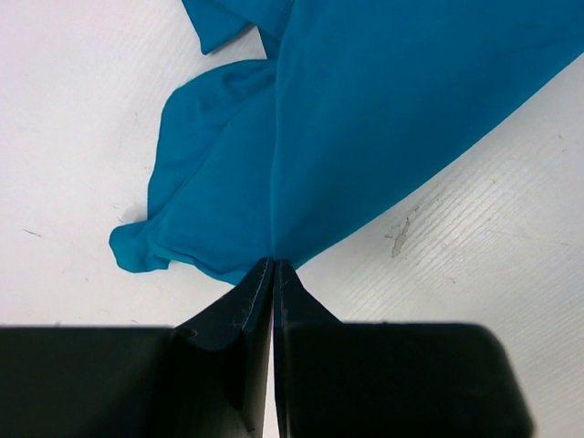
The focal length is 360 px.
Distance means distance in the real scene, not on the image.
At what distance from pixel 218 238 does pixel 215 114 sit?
0.272 feet

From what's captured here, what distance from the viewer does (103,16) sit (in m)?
0.238

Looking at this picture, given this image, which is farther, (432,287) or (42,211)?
(42,211)

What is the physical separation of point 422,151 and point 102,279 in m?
0.266

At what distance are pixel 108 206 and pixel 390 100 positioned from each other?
0.220 metres

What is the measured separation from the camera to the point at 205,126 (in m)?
0.233

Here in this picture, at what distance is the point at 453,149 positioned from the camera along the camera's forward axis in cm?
20.7

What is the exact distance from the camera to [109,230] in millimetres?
283

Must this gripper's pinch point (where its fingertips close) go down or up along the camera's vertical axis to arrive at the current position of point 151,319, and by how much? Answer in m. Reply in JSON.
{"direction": "down", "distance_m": 0.063}

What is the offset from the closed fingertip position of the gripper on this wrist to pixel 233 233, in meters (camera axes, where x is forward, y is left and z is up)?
(0.095, 0.032, 0.011)

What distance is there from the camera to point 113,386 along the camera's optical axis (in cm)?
3.1

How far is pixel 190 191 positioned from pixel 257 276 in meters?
0.142

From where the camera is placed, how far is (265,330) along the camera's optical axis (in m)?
0.092

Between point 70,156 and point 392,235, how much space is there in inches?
9.73

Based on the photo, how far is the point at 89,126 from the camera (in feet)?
0.860

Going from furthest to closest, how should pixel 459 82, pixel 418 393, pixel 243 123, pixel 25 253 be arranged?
pixel 25 253
pixel 243 123
pixel 459 82
pixel 418 393

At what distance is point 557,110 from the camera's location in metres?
0.197

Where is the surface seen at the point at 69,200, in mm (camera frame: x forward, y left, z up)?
(283, 175, 20)

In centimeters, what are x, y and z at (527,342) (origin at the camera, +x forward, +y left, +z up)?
(23.6, -16.0, -7.9)

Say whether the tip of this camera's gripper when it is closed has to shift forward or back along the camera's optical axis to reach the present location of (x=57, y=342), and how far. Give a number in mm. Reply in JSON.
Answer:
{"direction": "back", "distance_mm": 116}

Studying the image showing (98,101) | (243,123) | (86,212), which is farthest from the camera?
(86,212)

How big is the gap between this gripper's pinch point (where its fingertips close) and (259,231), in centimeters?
9.3

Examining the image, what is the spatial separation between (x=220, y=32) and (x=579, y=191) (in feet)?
0.771

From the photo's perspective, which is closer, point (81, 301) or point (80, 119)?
point (80, 119)

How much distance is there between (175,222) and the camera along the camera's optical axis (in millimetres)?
251

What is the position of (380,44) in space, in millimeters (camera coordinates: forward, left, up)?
(191, -50, 97)
